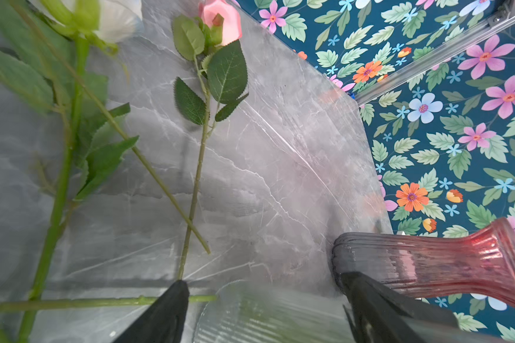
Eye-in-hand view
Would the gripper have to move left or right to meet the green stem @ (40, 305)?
left
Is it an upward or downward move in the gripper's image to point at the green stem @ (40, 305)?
down
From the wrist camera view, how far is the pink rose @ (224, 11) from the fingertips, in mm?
282 millimetres
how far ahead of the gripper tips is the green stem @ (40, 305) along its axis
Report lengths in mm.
9 millimetres
